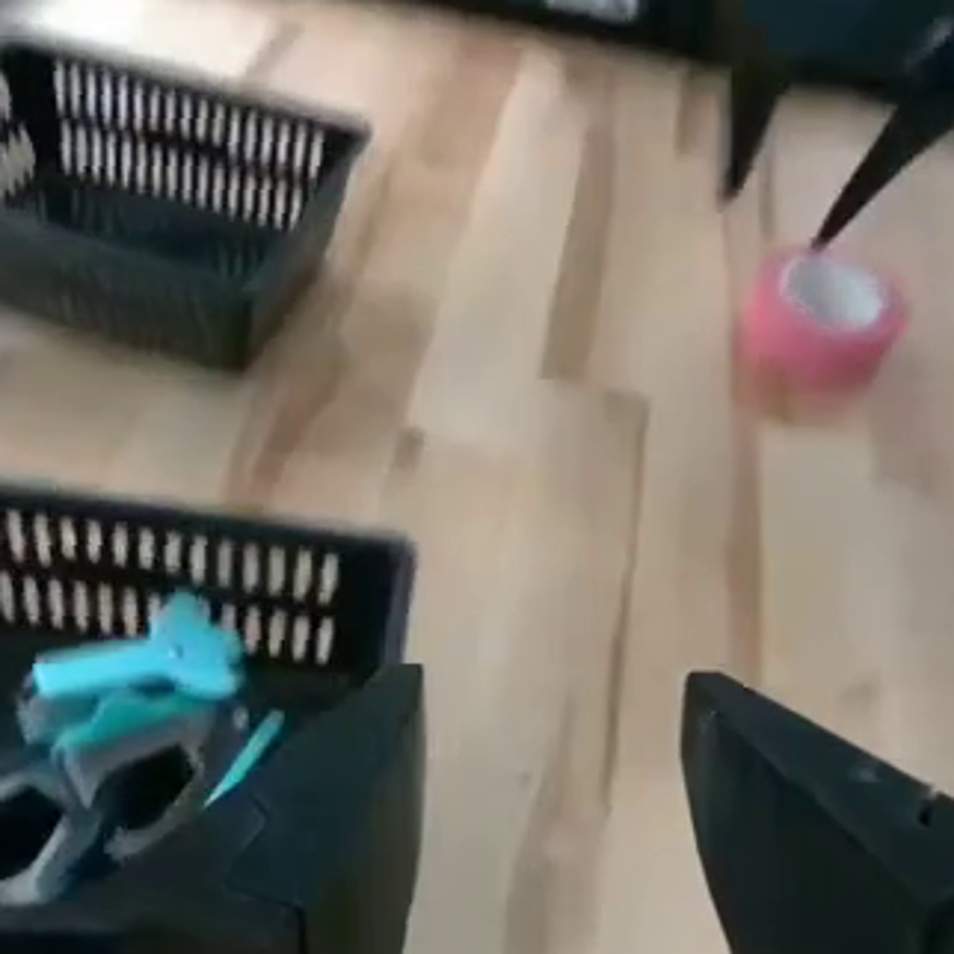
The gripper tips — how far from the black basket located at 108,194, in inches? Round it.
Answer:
15 inches
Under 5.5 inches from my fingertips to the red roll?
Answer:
Nope
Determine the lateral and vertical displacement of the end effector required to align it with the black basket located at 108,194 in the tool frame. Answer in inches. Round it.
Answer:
6 inches left, 2 inches up
